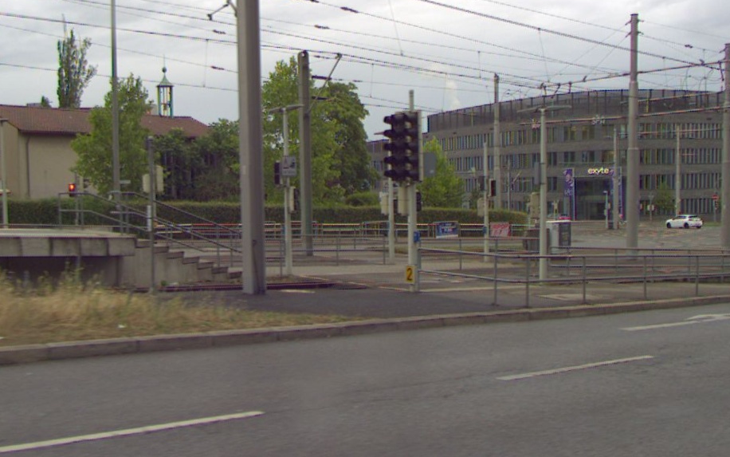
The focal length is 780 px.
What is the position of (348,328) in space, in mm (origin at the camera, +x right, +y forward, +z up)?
(-264, 11265, -1371)

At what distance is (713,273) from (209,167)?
4047 cm

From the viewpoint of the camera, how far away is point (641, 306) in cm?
1623

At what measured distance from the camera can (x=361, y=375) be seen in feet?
26.6

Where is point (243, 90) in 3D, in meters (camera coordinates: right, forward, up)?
(-2.19, 13.84, 2.37)

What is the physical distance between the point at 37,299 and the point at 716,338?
9.44 metres

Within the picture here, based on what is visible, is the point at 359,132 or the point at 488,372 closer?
the point at 488,372

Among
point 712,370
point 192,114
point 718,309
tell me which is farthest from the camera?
point 192,114

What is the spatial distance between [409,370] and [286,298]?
479cm

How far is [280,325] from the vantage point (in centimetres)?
1062

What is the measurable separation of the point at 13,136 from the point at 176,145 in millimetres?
12403

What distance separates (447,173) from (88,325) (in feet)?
155

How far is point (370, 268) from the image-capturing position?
20.8 meters

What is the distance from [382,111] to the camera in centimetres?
1632

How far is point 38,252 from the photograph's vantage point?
15.4 meters

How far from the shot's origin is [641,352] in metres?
10.2

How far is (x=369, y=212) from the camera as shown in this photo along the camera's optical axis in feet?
157

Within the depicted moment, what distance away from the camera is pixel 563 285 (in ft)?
60.0

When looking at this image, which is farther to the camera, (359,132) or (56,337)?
(359,132)

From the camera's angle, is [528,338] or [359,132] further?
[359,132]

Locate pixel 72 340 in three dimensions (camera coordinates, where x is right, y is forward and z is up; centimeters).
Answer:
(-333, 857, -123)

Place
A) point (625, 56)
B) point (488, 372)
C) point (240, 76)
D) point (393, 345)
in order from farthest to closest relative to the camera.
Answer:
point (625, 56) → point (240, 76) → point (393, 345) → point (488, 372)

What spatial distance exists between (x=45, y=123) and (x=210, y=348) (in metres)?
44.9
